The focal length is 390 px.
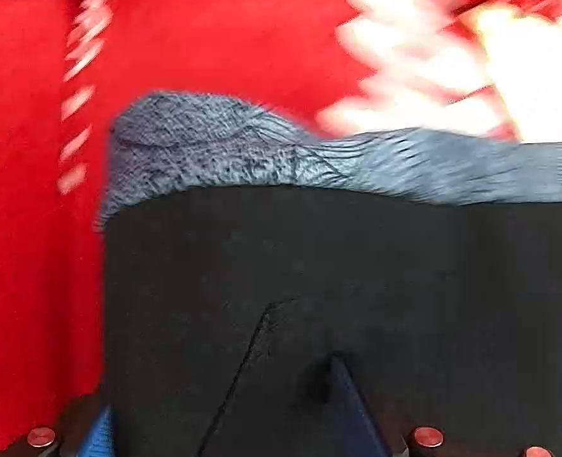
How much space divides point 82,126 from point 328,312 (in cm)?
17.9

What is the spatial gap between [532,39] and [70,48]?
44.4cm

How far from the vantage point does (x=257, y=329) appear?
0.114 metres

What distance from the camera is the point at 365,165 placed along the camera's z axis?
0.144 metres

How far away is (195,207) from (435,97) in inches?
8.46

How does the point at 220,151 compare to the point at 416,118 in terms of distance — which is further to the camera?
the point at 416,118

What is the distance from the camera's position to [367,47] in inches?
9.88

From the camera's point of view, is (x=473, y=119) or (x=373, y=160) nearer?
(x=373, y=160)

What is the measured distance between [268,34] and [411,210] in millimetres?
158

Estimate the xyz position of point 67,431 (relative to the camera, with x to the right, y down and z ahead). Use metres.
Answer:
(-0.050, 0.048, 0.074)

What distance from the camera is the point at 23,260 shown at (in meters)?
0.172

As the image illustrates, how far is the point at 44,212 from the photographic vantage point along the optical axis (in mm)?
186

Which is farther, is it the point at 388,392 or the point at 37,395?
the point at 37,395

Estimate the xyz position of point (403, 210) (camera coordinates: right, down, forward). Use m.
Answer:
(0.047, -0.007, 0.146)

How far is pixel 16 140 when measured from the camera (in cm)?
18.8

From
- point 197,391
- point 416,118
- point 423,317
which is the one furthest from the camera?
point 416,118

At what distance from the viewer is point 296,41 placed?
23.7 cm

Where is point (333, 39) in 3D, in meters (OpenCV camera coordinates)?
(0.039, -0.128, 0.244)

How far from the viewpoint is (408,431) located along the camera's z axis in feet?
0.257

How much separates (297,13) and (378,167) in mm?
158

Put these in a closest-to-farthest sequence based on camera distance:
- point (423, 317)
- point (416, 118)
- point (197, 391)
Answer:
1. point (197, 391)
2. point (423, 317)
3. point (416, 118)

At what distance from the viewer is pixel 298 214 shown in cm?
13.1

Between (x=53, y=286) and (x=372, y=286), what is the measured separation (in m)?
0.156
